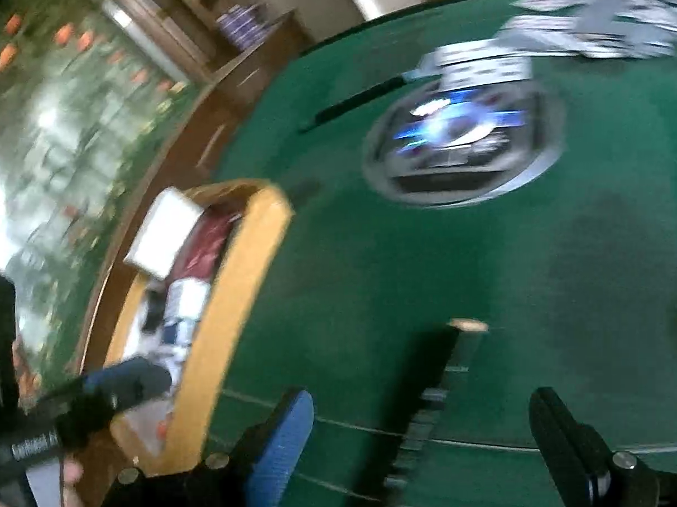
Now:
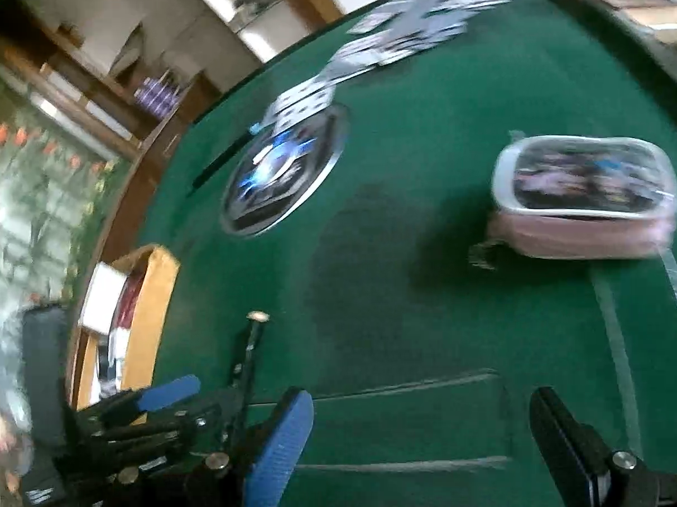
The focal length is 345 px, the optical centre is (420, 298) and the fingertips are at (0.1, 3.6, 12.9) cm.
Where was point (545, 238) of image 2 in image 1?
out of view
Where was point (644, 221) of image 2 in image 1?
out of view
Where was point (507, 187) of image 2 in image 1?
out of view
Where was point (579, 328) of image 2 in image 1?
out of view
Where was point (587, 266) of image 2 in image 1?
out of view
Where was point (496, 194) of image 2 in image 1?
out of view
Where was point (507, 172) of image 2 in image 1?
out of view
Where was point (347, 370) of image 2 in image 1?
[602, 417]
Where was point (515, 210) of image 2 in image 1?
out of view
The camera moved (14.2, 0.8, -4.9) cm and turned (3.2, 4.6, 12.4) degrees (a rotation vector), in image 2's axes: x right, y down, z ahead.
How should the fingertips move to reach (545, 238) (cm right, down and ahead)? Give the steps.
Same point in image 1: out of view, so can't triangulate
Estimated depth ≈ 16.8 cm
Right of the camera ≈ 6.4 cm
Down from the camera ≈ -3.1 cm
From the fingertips = (right, down, depth) − fingertips = (6.4, -3.1, 16.8) − (0.1, 3.6, 12.9) = (6.3, -6.7, 3.9) cm
Between the fingers? no
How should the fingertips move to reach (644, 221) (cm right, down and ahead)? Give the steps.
Same point in image 1: out of view, so can't triangulate
Estimated depth ≈ 13.6 cm
Right of the camera ≈ 10.6 cm
Down from the camera ≈ -3.6 cm
From the fingertips = (right, down, depth) − fingertips = (10.6, -3.6, 13.6) − (0.1, 3.6, 12.9) = (10.5, -7.2, 0.7) cm
Between the fingers? no
